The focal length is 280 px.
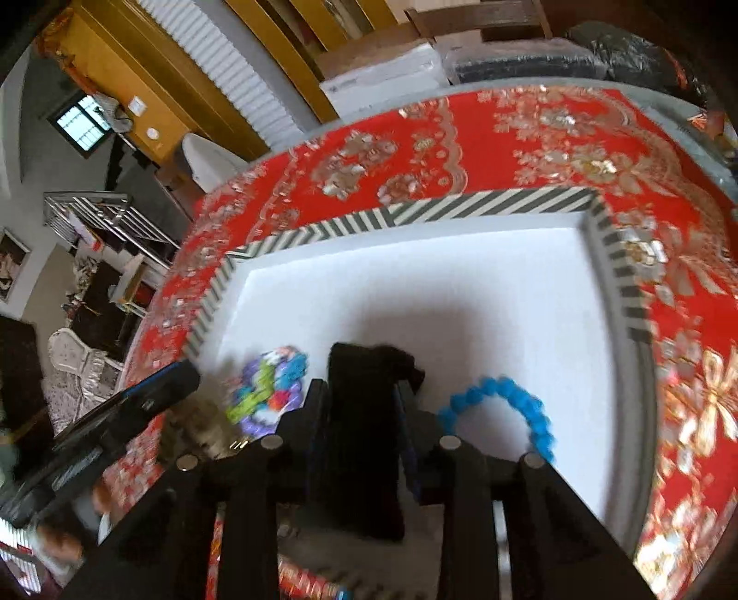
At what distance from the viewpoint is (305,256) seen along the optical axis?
0.829 feet

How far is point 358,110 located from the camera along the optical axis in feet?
1.60

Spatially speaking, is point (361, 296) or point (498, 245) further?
point (361, 296)

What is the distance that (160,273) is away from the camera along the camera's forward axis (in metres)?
2.19

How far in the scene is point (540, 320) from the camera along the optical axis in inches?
5.41

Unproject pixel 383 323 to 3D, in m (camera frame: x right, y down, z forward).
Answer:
(0.018, 0.005, 0.186)

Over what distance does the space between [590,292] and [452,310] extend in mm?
92

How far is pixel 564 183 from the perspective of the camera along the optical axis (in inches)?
6.67

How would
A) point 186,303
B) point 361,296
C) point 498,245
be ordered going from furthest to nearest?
point 186,303
point 361,296
point 498,245

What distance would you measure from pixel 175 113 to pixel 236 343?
1.14 metres

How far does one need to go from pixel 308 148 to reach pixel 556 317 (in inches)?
17.43

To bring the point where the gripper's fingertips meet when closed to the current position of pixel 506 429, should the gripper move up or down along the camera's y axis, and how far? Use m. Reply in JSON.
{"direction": "down", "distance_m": 0.021}

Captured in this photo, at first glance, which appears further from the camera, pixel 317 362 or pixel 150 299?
pixel 150 299

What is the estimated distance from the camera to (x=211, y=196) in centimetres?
54.8

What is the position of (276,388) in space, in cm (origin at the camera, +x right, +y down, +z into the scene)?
(-5.8, 5.3, 19.4)

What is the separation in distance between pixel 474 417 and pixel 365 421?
0.190 ft

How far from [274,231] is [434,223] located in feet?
0.70

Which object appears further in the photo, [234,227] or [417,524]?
[234,227]

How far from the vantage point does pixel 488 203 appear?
15.9 cm

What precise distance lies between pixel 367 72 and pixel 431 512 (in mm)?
645

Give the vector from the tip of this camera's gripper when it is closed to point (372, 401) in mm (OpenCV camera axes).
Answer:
(7, 6, 6)

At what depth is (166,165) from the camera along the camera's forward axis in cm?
92.7

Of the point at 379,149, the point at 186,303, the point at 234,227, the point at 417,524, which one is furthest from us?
the point at 234,227

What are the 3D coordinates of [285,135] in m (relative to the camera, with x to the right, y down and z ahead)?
(-0.288, -0.736, 0.956)

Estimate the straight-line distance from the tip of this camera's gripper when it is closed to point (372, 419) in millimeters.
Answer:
16

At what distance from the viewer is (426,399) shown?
150 mm

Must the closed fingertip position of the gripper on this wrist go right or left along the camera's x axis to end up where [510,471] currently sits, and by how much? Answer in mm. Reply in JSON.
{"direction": "right", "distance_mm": 46}
